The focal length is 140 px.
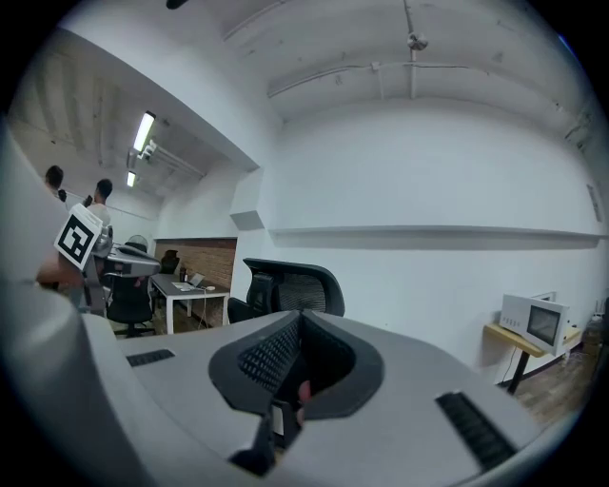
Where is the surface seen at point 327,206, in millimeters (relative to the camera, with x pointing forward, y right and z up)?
(1462, 244, 361)

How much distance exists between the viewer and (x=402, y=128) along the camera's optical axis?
47.44 inches

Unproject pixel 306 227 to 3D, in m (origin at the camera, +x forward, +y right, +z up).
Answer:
(1.521, 0.028, 0.146)

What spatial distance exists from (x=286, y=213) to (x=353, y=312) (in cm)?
126.7

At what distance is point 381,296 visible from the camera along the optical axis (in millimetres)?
1183

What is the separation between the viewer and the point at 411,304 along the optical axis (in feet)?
3.44

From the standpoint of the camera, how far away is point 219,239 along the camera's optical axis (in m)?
2.41

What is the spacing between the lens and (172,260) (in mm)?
2872

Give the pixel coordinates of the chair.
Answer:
(291,283)

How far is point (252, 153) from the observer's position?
1.51 meters

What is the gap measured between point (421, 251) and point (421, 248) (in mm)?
27

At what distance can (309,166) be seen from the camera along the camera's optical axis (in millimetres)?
1620

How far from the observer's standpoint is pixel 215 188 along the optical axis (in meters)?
2.80

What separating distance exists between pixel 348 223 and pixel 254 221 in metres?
1.09

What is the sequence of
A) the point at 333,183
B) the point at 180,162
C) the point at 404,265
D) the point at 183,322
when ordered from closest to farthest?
the point at 404,265, the point at 333,183, the point at 183,322, the point at 180,162

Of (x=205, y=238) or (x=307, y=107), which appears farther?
(x=205, y=238)

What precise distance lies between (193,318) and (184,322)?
259 millimetres

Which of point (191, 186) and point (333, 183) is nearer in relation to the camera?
point (333, 183)
